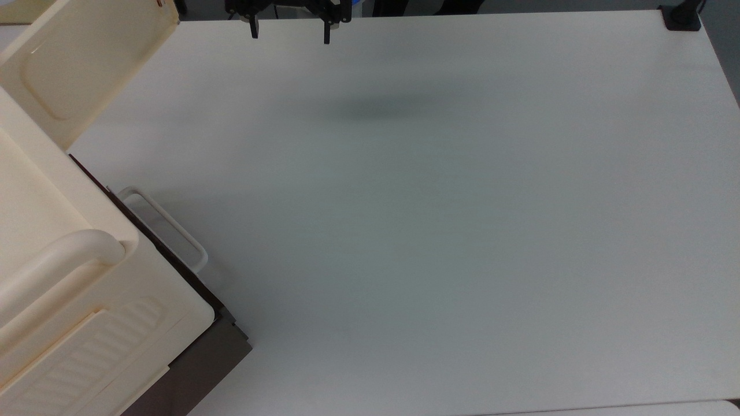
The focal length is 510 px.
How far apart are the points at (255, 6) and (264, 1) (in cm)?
1.5
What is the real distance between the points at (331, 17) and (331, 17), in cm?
0.1
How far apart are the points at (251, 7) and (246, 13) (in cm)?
1.1
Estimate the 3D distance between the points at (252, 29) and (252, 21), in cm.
1.4
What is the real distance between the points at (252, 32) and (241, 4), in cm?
4.2
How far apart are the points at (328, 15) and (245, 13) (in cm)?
10.1
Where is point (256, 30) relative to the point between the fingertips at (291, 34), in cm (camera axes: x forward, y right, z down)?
-1.9, -4.2, 0.2
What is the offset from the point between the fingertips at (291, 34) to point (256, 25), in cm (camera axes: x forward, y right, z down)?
-2.1, -4.0, -0.5
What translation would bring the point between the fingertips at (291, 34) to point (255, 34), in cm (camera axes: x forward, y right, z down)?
-1.4, -4.4, 0.5
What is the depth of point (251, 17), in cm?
63.6
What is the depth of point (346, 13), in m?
0.63
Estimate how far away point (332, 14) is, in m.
0.64
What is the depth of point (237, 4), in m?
0.62
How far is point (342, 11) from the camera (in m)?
0.62
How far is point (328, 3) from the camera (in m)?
0.64
